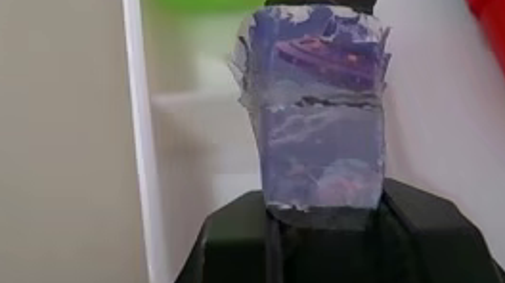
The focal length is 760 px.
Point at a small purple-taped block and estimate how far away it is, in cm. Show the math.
Pixel: (320, 106)
Endpoints: (246, 109), (382, 111)
Size in pixels = √((382 - 246)² + (111 - 109)²) = 136 px
Actual size ≈ 1.7 cm
Depth = focal length × actual size / size in pixels = 760 × 1.7 / 136 = 9.5 cm
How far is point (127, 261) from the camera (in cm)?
13.1
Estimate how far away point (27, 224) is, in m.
0.133
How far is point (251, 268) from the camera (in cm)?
7.1
